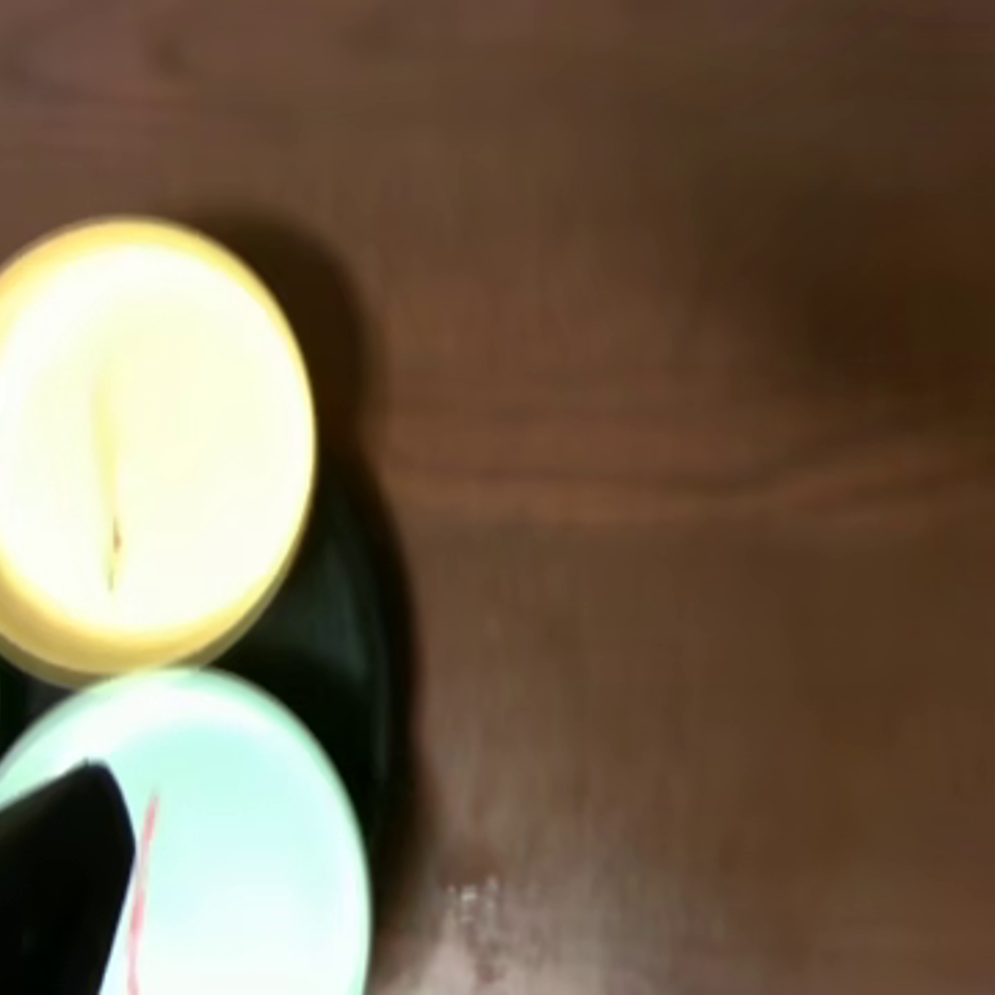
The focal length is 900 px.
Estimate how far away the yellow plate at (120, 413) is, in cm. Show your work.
Real size ~ 18.6 cm
Edge pixels: (78, 227), (158, 665)
Size in the image = sqrt((158 - 78)**2 + (665 - 227)**2) = 445 px
Distance from the camera = focal length * real size / size in the image = 900 * 18.6 / 445 = 37.6 cm
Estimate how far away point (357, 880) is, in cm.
33.4
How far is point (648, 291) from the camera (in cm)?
39.2
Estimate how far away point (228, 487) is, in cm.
37.1
